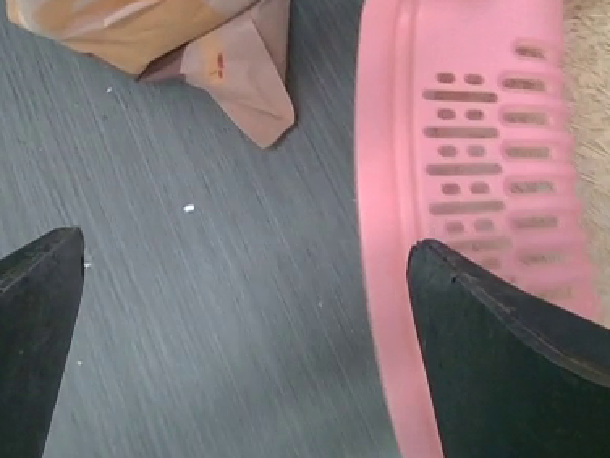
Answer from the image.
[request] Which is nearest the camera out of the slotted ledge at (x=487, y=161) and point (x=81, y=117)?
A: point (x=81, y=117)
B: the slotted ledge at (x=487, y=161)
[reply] B
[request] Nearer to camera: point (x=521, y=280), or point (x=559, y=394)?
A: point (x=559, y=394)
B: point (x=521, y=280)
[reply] A
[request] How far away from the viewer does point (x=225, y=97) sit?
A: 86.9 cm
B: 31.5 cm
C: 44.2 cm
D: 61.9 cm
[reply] B
